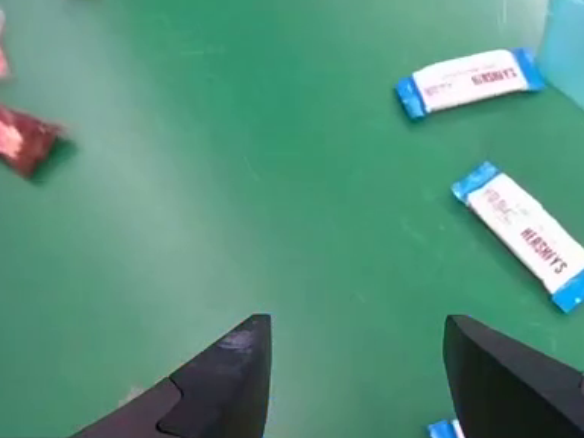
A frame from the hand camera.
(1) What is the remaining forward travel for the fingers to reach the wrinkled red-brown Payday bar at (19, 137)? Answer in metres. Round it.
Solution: 0.22
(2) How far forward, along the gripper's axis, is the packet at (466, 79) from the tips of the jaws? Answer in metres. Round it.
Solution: 0.25
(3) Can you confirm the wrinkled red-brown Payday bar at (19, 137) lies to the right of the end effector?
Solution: no
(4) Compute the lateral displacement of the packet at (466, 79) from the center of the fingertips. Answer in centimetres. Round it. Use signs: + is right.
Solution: 8
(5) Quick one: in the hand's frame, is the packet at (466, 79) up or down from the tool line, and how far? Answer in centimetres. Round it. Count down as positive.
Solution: -5
